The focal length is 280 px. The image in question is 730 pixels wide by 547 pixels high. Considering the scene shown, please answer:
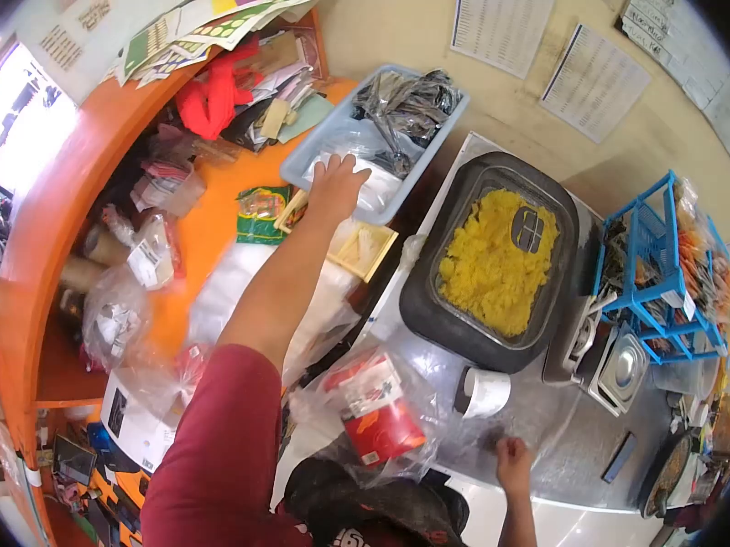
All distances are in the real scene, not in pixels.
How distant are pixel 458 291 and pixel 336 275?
0.251 m

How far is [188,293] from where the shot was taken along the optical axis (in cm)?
62.8

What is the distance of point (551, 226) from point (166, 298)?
3.235 feet

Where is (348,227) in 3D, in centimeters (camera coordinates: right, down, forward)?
(-3.3, -9.6, 57.8)

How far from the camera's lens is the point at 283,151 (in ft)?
2.379

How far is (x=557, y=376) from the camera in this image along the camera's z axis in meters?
0.528

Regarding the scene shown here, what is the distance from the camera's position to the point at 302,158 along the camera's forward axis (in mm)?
606

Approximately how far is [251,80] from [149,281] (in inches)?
22.71

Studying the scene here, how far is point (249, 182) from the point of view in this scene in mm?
708

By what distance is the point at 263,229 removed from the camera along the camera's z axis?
59.7 cm

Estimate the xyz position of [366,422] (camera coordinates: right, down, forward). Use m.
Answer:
(0.004, 0.238, 0.404)

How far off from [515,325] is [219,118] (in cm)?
75.4

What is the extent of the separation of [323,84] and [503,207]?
0.703m

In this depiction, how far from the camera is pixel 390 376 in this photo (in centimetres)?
42.5

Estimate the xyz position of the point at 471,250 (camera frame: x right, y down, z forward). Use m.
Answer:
(0.222, -0.047, 0.555)

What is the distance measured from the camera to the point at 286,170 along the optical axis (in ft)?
1.963

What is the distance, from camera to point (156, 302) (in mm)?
587

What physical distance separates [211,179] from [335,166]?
45.6 cm
